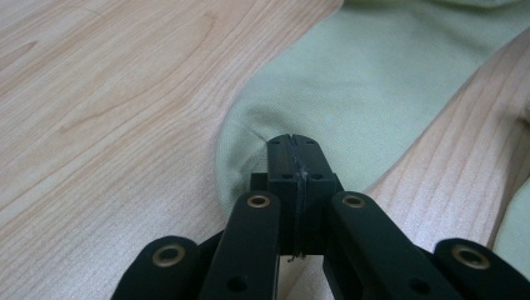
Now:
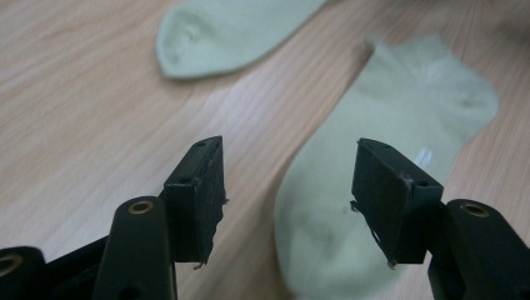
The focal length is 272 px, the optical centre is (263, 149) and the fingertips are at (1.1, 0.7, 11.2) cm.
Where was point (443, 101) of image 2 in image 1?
out of view
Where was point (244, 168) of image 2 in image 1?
out of view
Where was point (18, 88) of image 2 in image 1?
[21, 216]
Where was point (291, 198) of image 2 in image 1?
out of view
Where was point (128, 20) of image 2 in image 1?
[172, 95]
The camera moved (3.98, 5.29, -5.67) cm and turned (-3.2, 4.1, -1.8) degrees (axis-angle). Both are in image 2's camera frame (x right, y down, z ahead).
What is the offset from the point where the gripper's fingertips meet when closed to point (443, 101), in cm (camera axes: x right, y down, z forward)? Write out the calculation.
Same point in image 1: out of view, so can't triangulate
Estimated depth ≈ 17.2 cm
Right of the camera = (x − centre x) × depth ÷ focal length = (443 − 263) × 17.2 ÷ 272 = 11.4 cm
Down from the camera = (y − centre y) × depth ÷ focal length = (101 − 149) × 17.2 ÷ 272 = -3.0 cm
Offset = (right, down, depth) − fingertips = (11.4, -3.0, 17.2) − (1.1, 0.7, 11.2) = (10.3, -3.7, 6.0) cm
Between the fingers? no
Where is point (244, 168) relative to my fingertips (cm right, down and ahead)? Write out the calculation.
Same point in image 1: out of view, so can't triangulate
Estimated depth ≈ 15.0 cm
Right of the camera = (x − centre x) × depth ÷ focal length = (244 − 263) × 15.0 ÷ 272 = -1.0 cm
Down from the camera = (y − centre y) × depth ÷ focal length = (168 − 149) × 15.0 ÷ 272 = 1.0 cm
Offset = (right, down, depth) − fingertips = (-1.0, 1.0, 15.0) − (1.1, 0.7, 11.2) = (-2.1, 0.3, 3.8) cm
Between the fingers? no
